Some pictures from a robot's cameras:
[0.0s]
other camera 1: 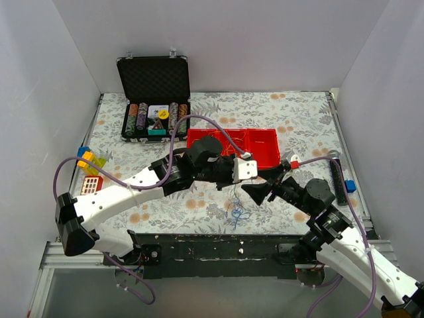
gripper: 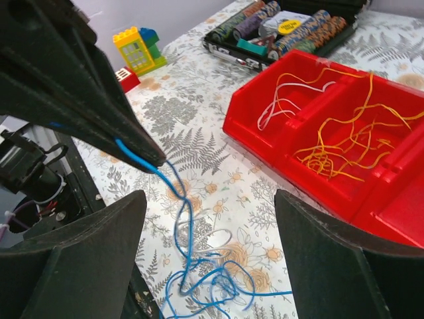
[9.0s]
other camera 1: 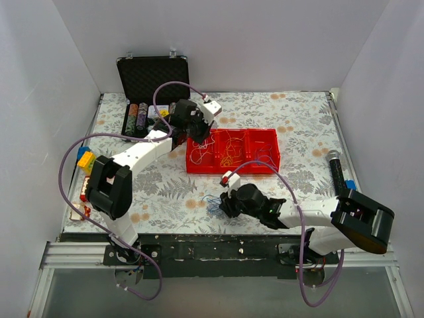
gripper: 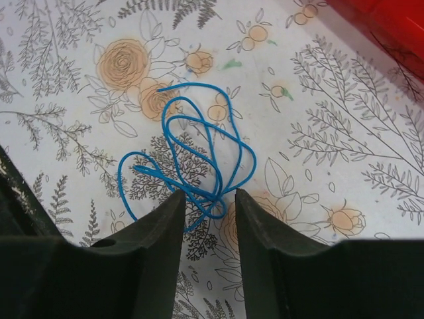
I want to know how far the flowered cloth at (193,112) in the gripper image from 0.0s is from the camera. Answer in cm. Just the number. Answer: 53.9
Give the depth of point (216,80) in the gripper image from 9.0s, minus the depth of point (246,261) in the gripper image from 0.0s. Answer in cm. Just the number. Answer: -15.3
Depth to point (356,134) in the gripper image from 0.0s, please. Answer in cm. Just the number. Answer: 38.4
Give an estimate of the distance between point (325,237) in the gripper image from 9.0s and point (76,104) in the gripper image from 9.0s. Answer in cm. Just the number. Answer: 19.5
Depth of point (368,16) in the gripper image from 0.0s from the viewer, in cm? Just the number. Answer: 57.3
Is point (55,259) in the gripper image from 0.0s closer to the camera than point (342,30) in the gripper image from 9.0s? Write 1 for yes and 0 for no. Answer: 1
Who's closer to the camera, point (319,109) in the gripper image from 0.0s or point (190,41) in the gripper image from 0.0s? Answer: point (319,109) in the gripper image from 0.0s
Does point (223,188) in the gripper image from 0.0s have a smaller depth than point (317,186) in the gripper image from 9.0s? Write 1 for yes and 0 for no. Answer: 0
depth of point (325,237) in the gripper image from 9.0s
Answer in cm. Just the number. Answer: 15.6
